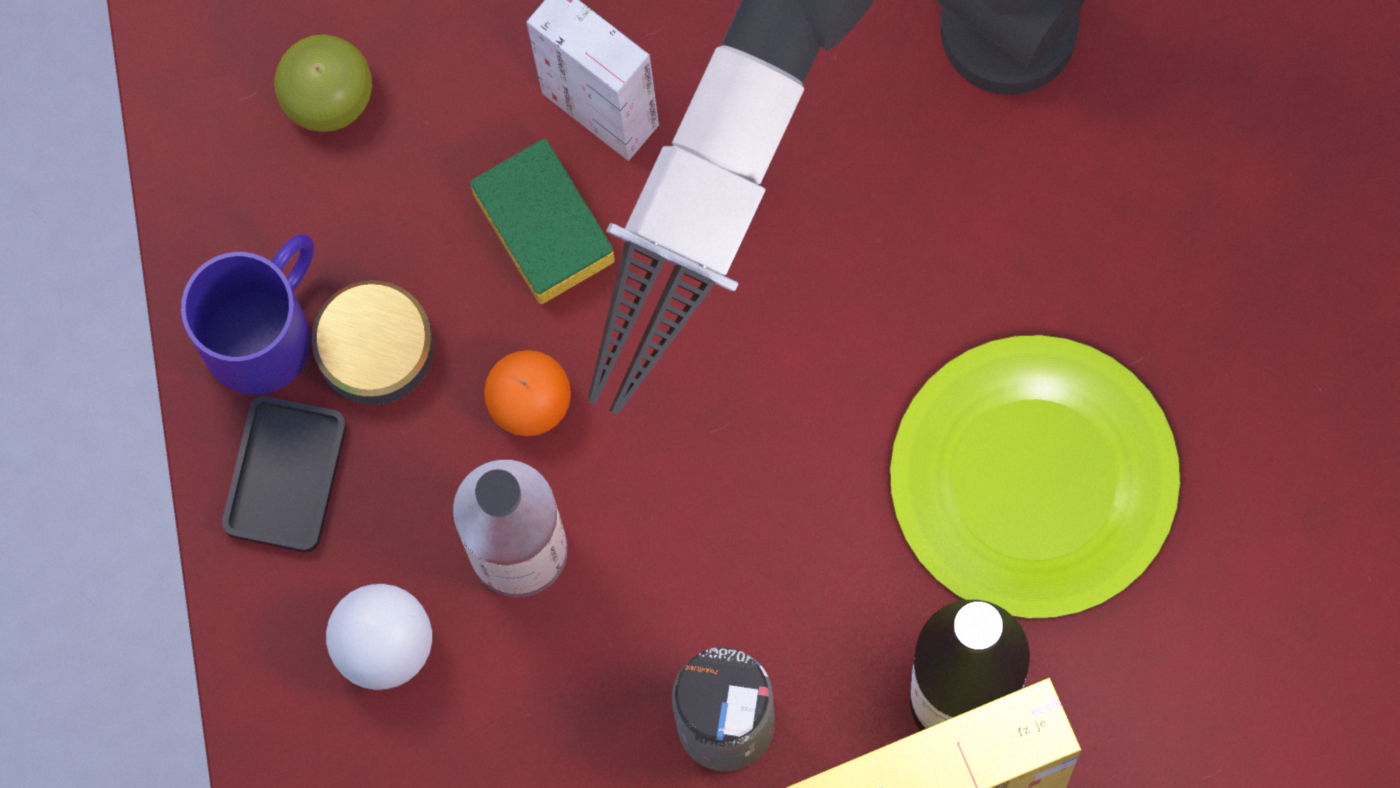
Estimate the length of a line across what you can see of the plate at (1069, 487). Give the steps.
Real size ≈ 20.3 cm
Edge pixels: (898, 430), (1171, 521)
Size in pixels = √((1171 - 898)² + (521 - 430)²) = 288 px
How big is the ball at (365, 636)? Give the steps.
Real size ≈ 7.3 cm
Edge pixels: (326, 636), (431, 636)
Size in pixels = 431 - 326 = 105 px
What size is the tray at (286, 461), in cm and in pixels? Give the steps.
Real size ≈ 10.5 cm
Edge pixels: (267, 544), (301, 403)
Size in pixels = √((301 - 267)² + (544 - 403)²) = 145 px
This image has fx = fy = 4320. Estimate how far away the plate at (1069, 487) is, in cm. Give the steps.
Depth = focal length × real size / size in pixels = 4320 × 20.3 / 288 = 304.5 cm
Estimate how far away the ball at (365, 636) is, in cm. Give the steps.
Depth = focal length × real size / size in pixels = 4320 × 7.3 / 105 = 300.3 cm
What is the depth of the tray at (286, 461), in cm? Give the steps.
Depth = focal length × real size / size in pixels = 4320 × 10.5 / 145 = 312.8 cm
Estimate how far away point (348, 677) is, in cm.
301.0
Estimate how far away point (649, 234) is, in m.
2.712
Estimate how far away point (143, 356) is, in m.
4.092
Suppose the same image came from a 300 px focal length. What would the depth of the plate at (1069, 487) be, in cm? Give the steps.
Depth = focal length × real size / size in pixels = 300 × 20.3 / 288 = 21.1 cm
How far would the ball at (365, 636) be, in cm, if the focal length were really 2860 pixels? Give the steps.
Depth = focal length × real size / size in pixels = 2860 × 7.3 / 105 = 198.8 cm
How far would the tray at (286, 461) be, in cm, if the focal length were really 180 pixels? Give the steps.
Depth = focal length × real size / size in pixels = 180 × 10.5 / 145 = 13.0 cm
